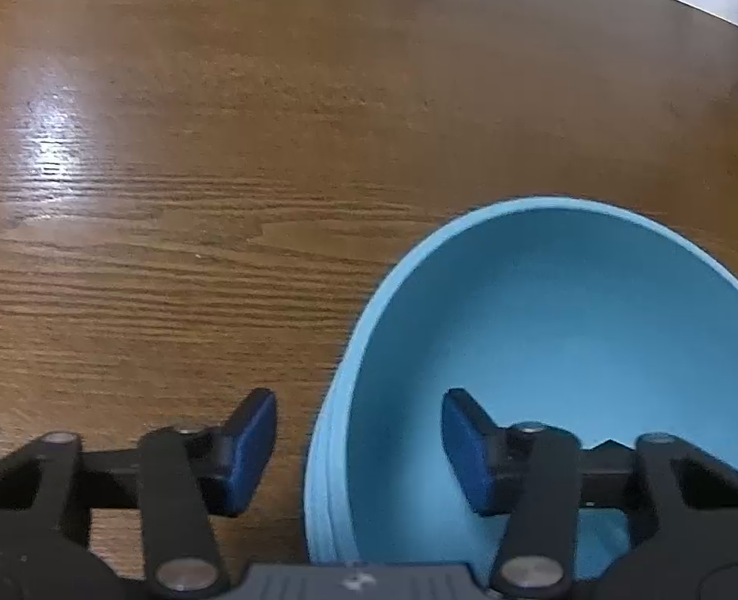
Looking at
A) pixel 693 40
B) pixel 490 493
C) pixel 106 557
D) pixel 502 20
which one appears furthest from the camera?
pixel 693 40

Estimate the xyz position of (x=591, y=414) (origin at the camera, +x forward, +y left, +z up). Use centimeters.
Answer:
(20.5, -8.2, -4.3)

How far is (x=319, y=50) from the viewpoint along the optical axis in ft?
1.195

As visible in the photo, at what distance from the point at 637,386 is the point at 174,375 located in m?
0.177

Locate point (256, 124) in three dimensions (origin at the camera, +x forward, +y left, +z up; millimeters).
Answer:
(312, 63, 97)

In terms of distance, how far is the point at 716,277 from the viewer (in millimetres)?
172

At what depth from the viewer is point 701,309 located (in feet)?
0.591

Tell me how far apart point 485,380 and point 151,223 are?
166mm

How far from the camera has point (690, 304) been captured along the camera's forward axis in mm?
183

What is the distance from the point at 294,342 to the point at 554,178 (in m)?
0.202

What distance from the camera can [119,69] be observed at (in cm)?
31.3

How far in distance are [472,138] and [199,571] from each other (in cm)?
32.7

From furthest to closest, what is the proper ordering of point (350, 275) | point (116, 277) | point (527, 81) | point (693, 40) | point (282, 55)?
point (693, 40)
point (527, 81)
point (282, 55)
point (350, 275)
point (116, 277)

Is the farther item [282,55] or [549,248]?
[282,55]

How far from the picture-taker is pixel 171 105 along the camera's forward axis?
30.5cm

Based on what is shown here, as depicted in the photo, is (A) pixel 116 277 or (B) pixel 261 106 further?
(B) pixel 261 106

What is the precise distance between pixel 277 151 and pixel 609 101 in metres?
0.281

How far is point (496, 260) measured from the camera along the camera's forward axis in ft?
0.600

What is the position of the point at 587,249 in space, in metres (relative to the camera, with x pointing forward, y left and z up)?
(0.188, -0.074, 0.016)

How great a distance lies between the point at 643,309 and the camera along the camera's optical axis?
194mm

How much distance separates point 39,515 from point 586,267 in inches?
6.99

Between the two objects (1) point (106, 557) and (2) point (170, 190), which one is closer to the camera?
(1) point (106, 557)

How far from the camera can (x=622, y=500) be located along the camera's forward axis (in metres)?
0.096
